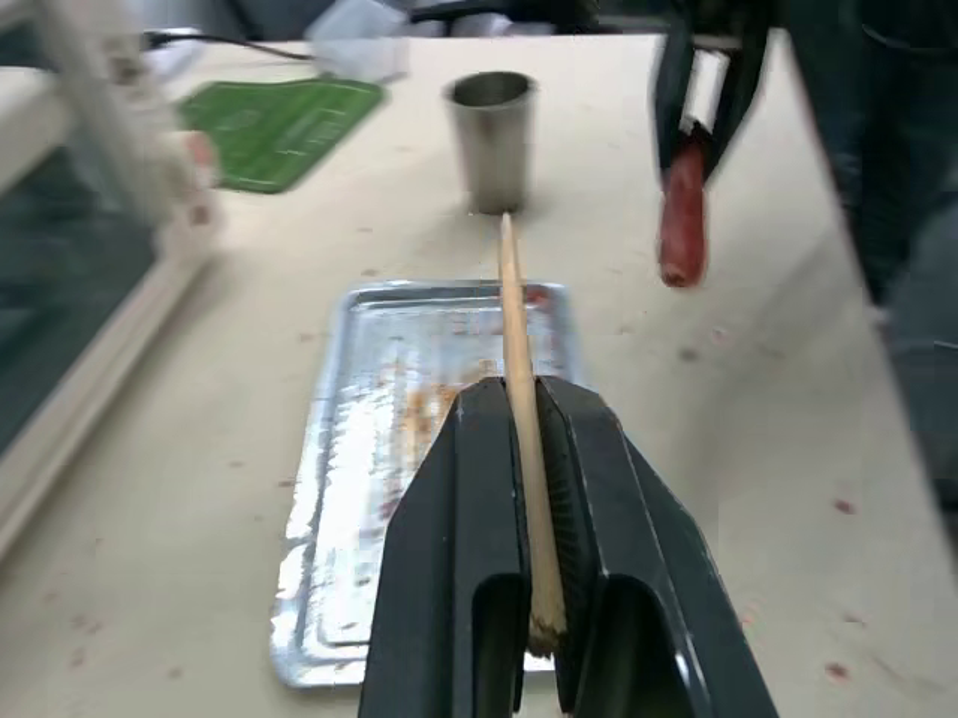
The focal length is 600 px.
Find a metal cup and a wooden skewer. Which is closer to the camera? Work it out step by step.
Metal cup: at (496, 136), depth ~ 39.1 cm
Wooden skewer: at (517, 361), depth ~ 9.9 cm
Comparison: 9.9 < 39.1
Closer to the camera: wooden skewer
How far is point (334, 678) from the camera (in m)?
0.225
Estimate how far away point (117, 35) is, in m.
0.303
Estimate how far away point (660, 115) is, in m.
0.238
